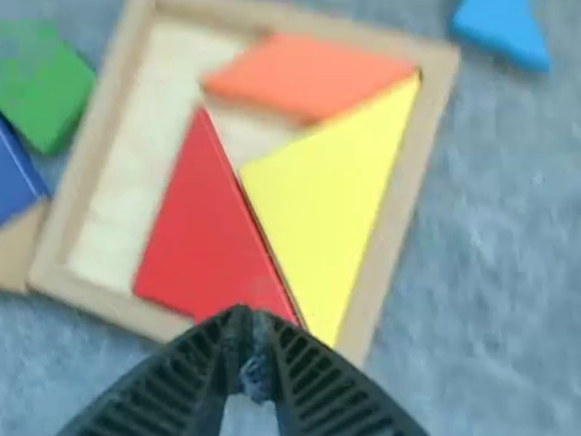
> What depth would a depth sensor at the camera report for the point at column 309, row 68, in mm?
210
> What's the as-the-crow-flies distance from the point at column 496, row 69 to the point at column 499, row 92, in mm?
9
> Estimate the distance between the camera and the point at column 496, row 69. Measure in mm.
202
